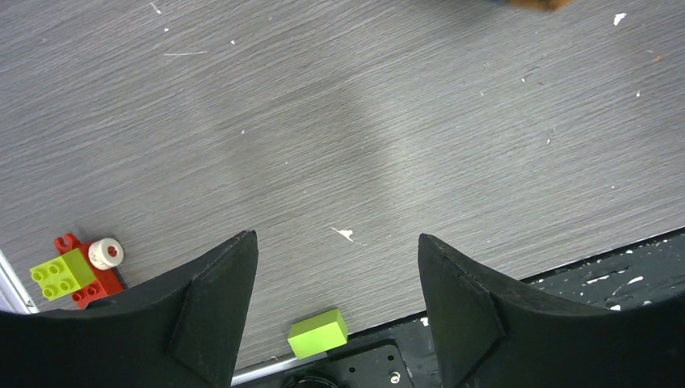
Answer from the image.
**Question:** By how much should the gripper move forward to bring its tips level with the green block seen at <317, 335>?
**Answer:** 25 millimetres forward.

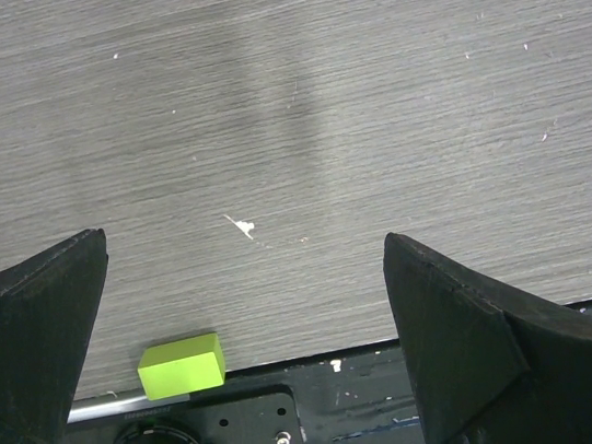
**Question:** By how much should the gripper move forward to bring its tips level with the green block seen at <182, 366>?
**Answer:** 19 millimetres forward.

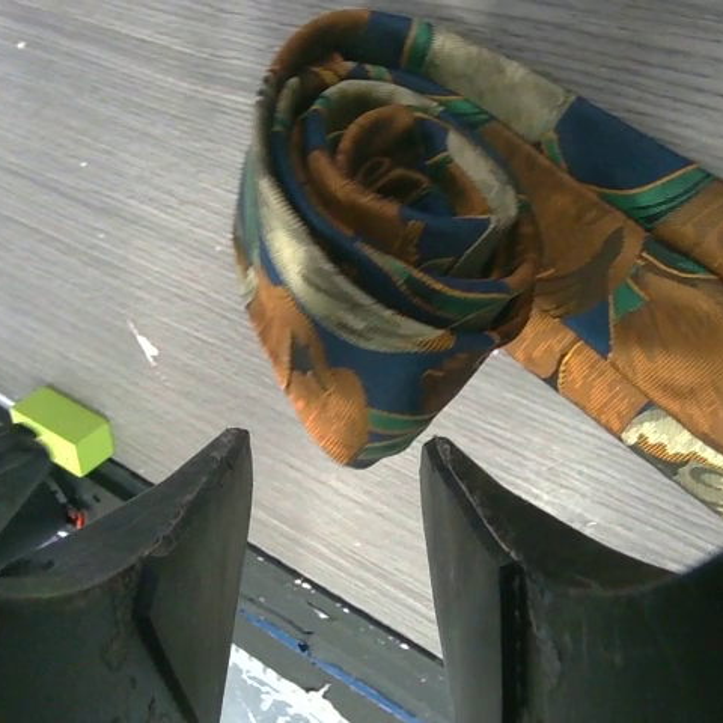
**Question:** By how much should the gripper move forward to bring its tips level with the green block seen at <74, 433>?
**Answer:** 112 millimetres forward.

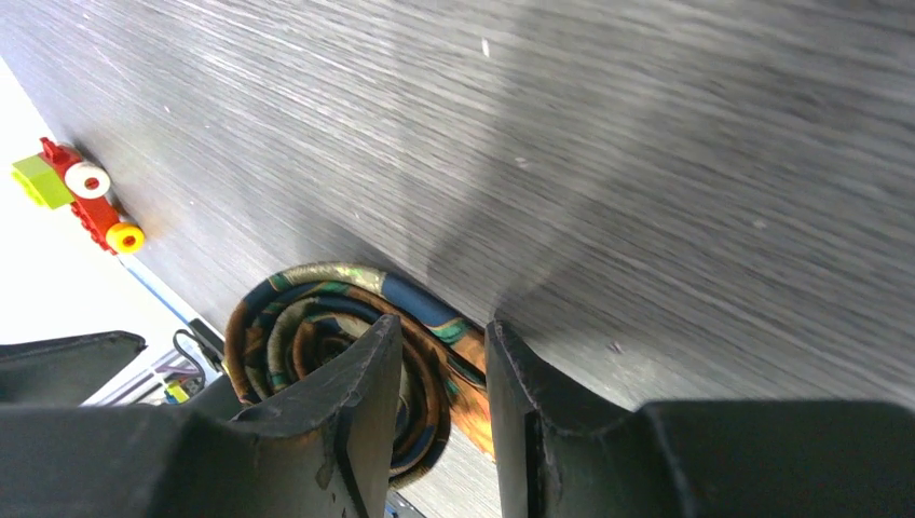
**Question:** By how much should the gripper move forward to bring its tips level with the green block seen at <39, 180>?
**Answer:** 196 millimetres forward.

